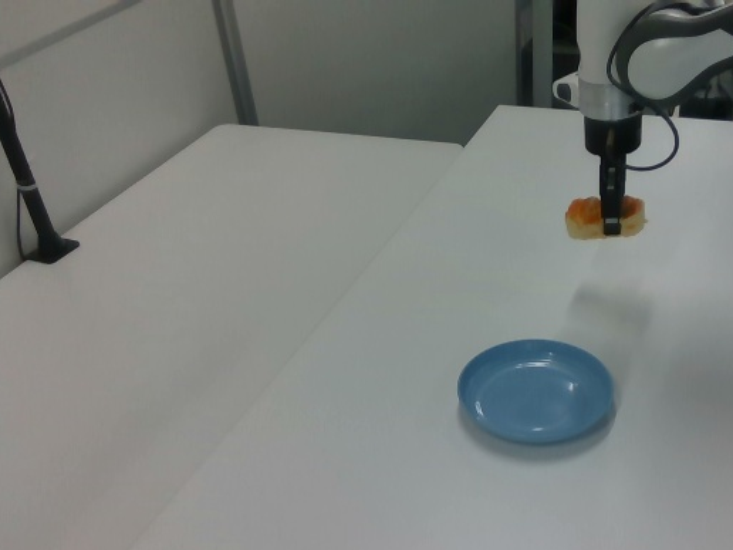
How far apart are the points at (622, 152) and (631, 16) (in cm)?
17.7
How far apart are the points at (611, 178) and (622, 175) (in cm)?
3.1
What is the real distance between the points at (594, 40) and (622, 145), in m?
0.146
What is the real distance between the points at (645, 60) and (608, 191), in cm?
22.3
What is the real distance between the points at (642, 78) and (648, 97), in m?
0.023
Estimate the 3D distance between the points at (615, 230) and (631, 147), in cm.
12.6
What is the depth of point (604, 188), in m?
1.137
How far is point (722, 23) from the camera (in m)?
0.902
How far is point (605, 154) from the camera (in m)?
1.135
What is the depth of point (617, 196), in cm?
114.1
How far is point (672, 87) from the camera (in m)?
0.949
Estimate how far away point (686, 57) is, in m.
0.927
